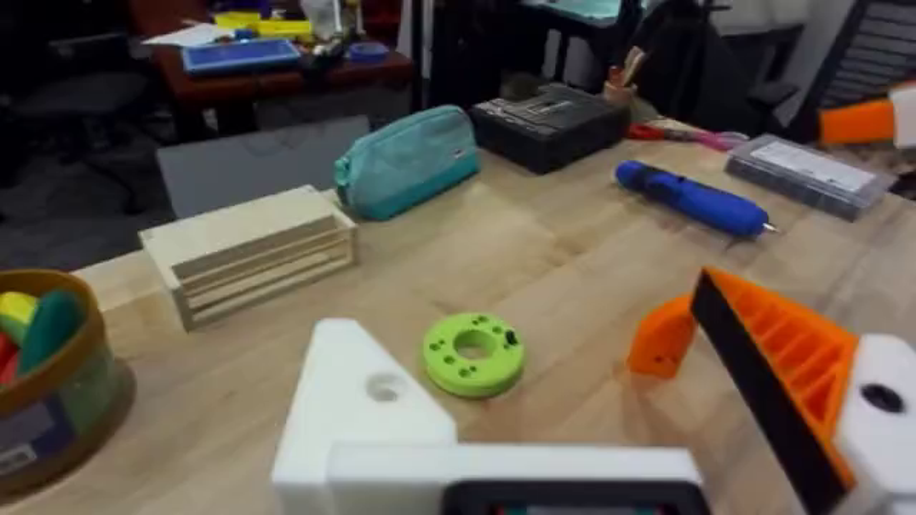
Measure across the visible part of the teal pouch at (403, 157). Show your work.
Real size: about 10.3 cm
Edges: (388, 126), (424, 199)
Size in pixels = sqrt((424 - 388)^2 + (199 - 126)^2) = 81 px
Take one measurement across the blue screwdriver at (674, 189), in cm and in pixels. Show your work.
Real size: about 21.1 cm
Edges: (619, 166), (772, 231)
Size in pixels = sqrt((772 - 619)^2 + (231 - 166)^2) = 166 px
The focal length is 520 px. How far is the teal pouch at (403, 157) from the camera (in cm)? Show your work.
Distance from the camera = focal length * real size / size in pixels = 520 * 10.3 / 81 = 66.1 cm
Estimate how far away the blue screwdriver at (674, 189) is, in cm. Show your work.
Distance from the camera = focal length * real size / size in pixels = 520 * 21.1 / 166 = 66.1 cm
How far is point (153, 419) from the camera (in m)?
0.401
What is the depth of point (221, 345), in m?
0.467
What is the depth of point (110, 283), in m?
0.532
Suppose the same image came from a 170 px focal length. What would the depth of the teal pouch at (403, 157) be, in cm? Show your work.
Distance from the camera = focal length * real size / size in pixels = 170 * 10.3 / 81 = 21.6 cm
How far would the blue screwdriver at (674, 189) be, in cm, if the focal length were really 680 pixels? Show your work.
Distance from the camera = focal length * real size / size in pixels = 680 * 21.1 / 166 = 86.4 cm
